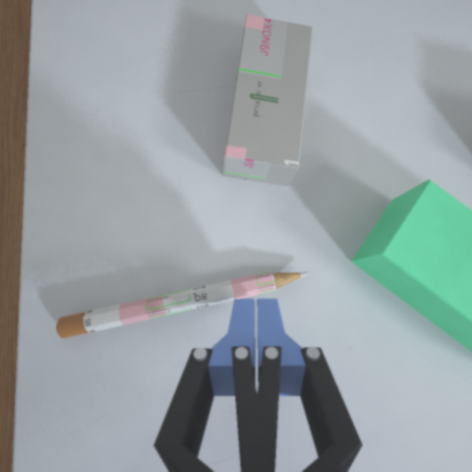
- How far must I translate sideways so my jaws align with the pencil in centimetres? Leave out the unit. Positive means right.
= -4.2
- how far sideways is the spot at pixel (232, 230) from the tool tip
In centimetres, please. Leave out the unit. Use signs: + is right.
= -1.3
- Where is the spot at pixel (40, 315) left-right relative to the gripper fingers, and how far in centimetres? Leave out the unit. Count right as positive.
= -10.9
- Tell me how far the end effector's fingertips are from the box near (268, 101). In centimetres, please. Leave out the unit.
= 10.9
